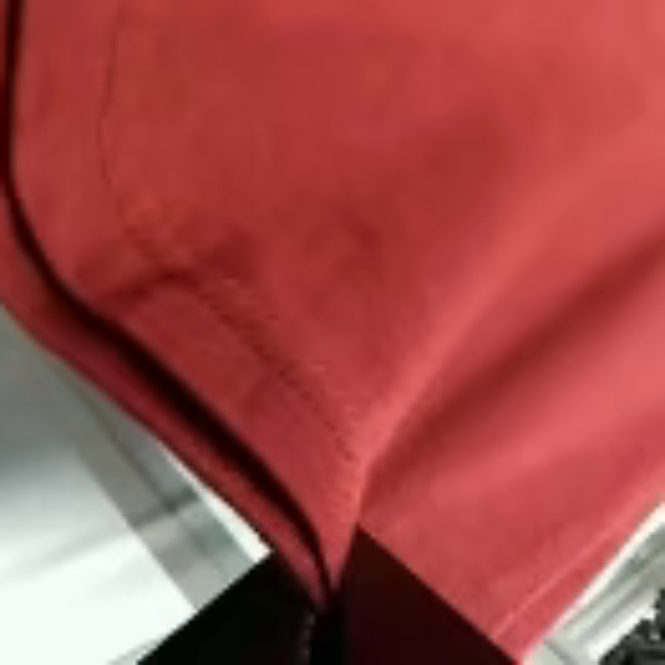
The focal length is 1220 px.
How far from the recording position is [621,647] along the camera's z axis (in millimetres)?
723

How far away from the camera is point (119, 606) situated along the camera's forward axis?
1.087ft

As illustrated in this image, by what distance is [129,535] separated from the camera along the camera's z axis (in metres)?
0.313

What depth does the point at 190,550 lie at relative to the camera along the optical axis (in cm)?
34.0

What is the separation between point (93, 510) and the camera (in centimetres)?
29.5

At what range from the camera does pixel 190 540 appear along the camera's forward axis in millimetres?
337

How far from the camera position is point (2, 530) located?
0.274m
